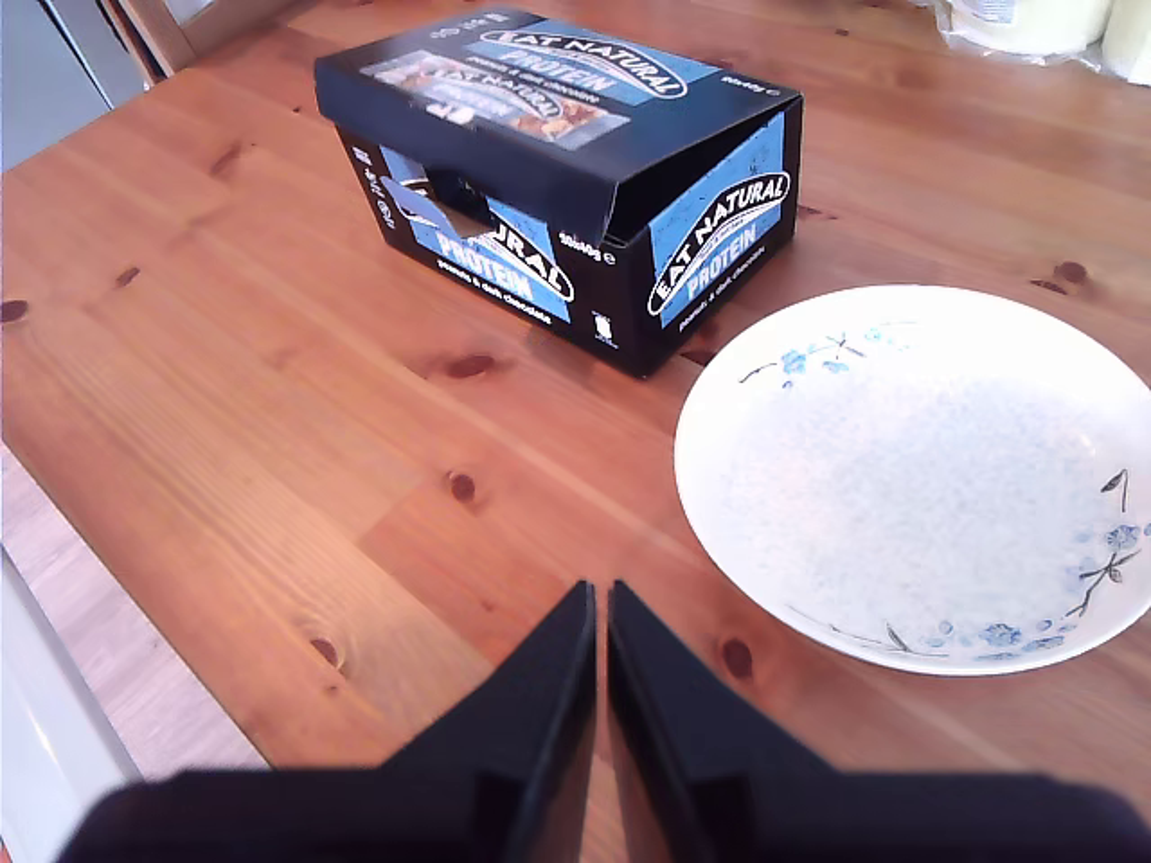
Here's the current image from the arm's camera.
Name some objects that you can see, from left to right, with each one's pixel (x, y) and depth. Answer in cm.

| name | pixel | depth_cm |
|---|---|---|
| white plastic container | [60, 756] | 35.1 |
| black protein bar box | [606, 193] | 35.2 |
| white floral plate | [941, 480] | 35.4 |

